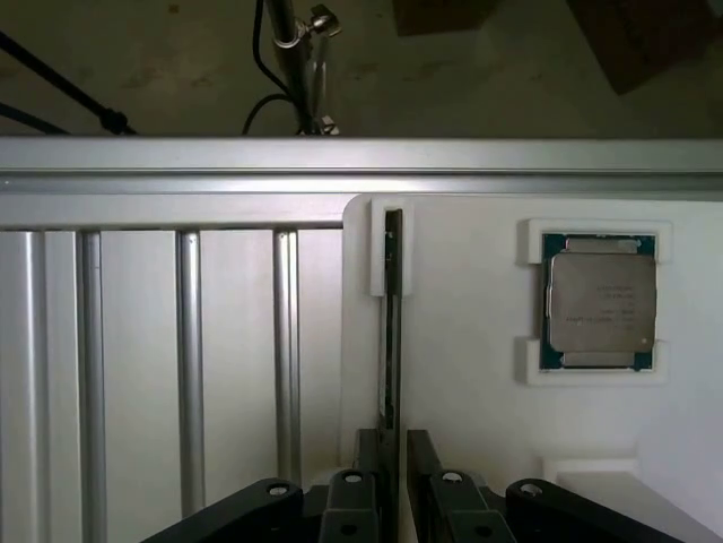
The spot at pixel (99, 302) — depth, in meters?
around 0.181m
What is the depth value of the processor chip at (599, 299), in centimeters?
around 16.8cm
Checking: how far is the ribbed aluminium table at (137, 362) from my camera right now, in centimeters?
around 18.2cm
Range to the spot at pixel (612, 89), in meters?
around 1.084m
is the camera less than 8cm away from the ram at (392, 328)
no
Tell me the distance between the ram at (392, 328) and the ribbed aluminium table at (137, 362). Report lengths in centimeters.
around 10.6cm
